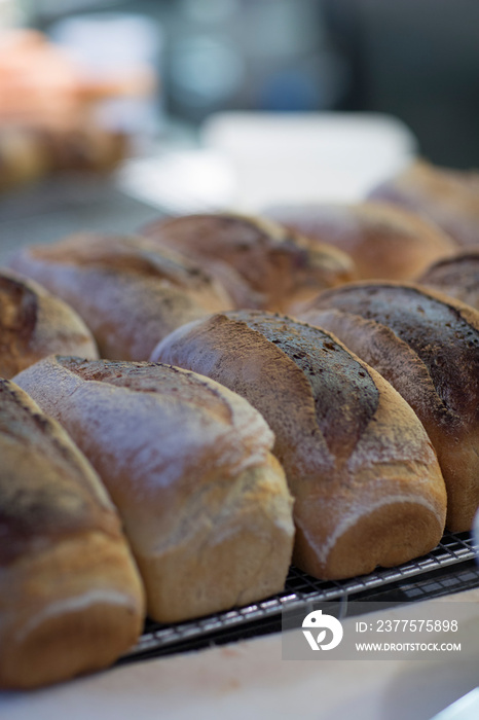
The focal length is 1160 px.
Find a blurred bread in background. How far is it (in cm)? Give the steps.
Position in the image: (370, 237)
Endpoints: (267, 210), (448, 255)
Size in the image = sqrt((448 - 267)**2 + (255 - 210)**2) = 187 px
True size ~ 17.5 cm
Depth = focal length * true size / size in the image = 1160 * 17.5 / 187 = 108.6 cm
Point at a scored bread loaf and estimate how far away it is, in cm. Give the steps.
Position in the image: (327, 438)
Endpoints: (226, 315), (421, 553)
Size in the image = sqrt((421 - 226)**2 + (553 - 315)**2) = 308 px
True size ~ 18.5 cm
Depth = focal length * true size / size in the image = 1160 * 18.5 / 308 = 69.7 cm
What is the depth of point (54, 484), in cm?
60.5
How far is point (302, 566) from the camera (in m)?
0.691
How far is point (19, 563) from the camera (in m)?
0.581
